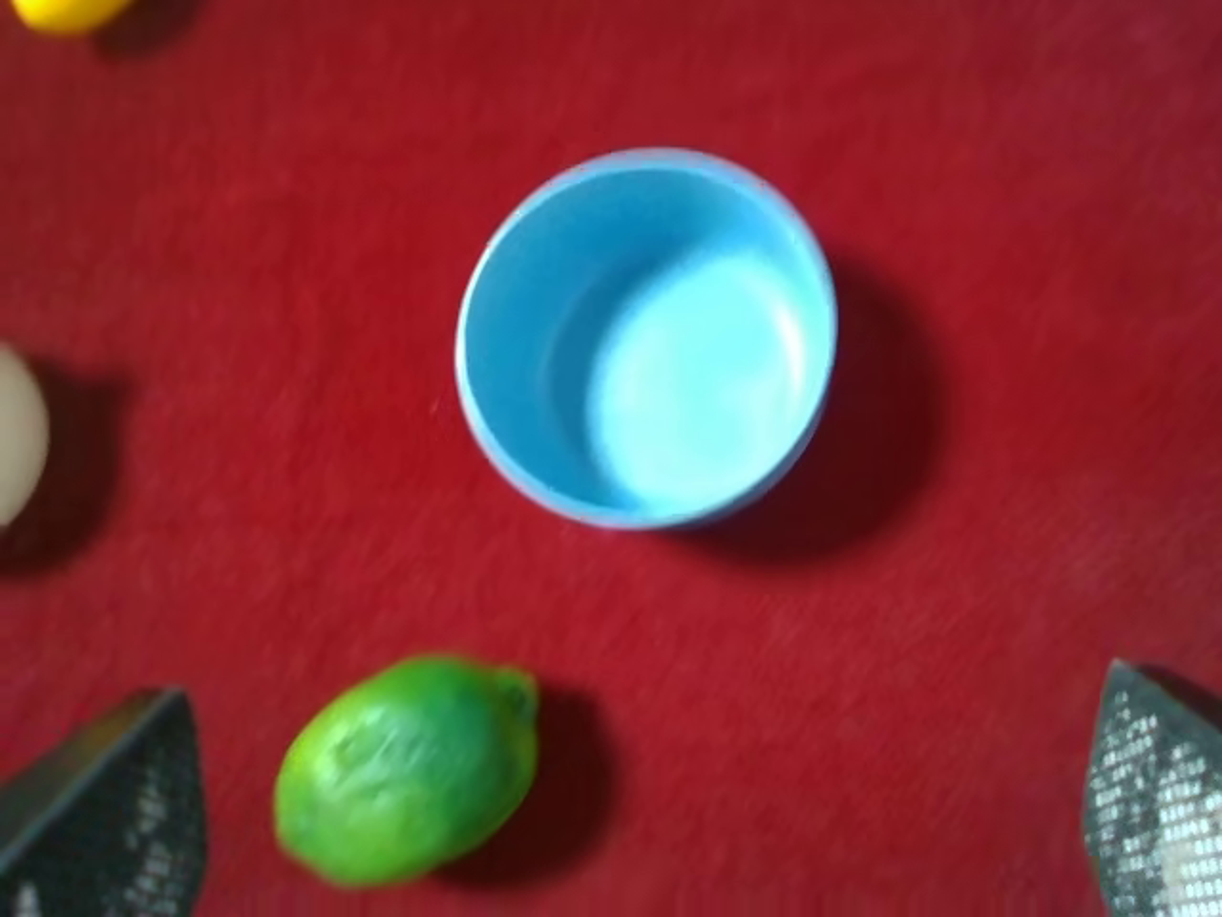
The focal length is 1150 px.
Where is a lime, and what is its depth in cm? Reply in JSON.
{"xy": [405, 770], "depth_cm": 33.1}
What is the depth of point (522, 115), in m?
0.426
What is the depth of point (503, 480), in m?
0.404
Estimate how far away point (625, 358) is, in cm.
39.6
